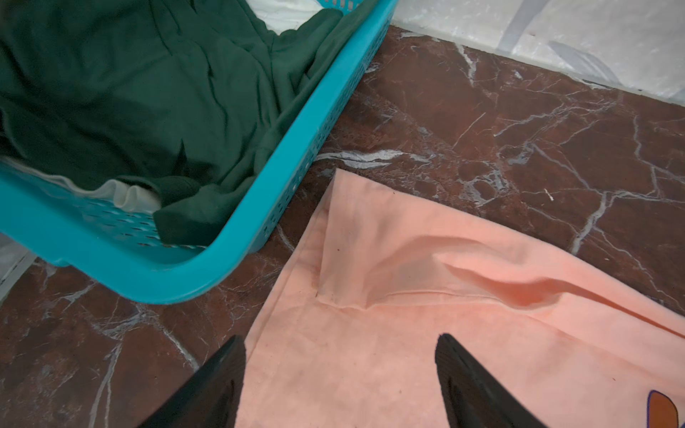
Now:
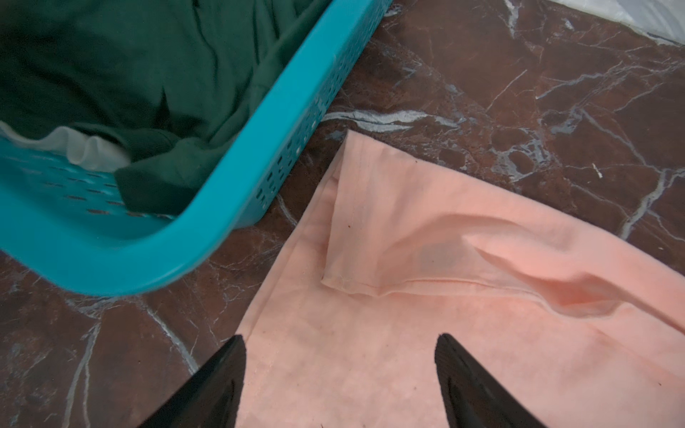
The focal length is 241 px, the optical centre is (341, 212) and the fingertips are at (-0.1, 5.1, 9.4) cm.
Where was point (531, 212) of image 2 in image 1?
[491, 232]
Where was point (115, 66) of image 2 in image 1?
[142, 124]
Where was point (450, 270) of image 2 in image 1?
[423, 284]
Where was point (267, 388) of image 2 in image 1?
[270, 397]
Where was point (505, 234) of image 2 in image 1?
[469, 251]
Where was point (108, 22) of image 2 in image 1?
[139, 90]
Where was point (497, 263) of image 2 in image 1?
[463, 276]
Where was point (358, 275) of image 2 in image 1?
[348, 291]
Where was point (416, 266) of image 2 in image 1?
[396, 282]
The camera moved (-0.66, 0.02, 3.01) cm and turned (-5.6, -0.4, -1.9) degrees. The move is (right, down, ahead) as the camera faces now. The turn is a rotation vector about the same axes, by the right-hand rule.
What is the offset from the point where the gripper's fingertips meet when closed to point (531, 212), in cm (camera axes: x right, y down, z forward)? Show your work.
Same point in image 1: (491, 232)
Lens distortion: small
With the camera's turn undone = (491, 232) rotated by (5.6, 0.4, 1.9) degrees = (492, 213)
Shift in x = 492 - 531 = -39 px
Pixels from centre = 492 - 341 = 151 px
Depth = (focal length * move right - pixels from centre * move ahead) / shift = (241 * (-0.66) - 151 * 3.01) / (-39) = (-159.06 - 454.51) / (-39) = -613.57 / (-39) = 15.7 cm
Right of the camera = (x - centre x) * depth / focal length = (531 - 341) * 15.7 / 241 = 12.4 cm
Down from the camera = (y - centre y) * depth / focal length = (212 - 212) * 15.7 / 241 = 0.0 cm
From the fingertips = (right, down, depth) - fingertips = (12.4, 0.0, 15.7) - (-0.1, 5.1, 9.4) = (12.5, -5.1, 6.3) cm
Between the fingers? no
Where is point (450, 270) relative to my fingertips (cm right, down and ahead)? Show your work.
Same point in image 1: (423, 284)
Lens distortion: small
With the camera's turn undone = (423, 284) rotated by (5.6, 0.4, 1.9) degrees = (421, 262)
Shift in x = 421 - 450 = -29 px
Pixels from centre = 421 - 341 = 80 px
Depth = (focal length * move right - pixels from centre * move ahead) / shift = (241 * (-0.66) - 80 * 3.01) / (-29) = (-159.06 - 240.8) / (-29) = -399.86 / (-29) = 13.8 cm
Right of the camera ≈ 6.2 cm
Down from the camera ≈ 3.1 cm
From the fingertips = (right, down, depth) - fingertips = (6.2, 3.1, 13.8) - (-0.1, 5.1, 9.4) = (6.3, -2.0, 4.4) cm
Between the fingers? no
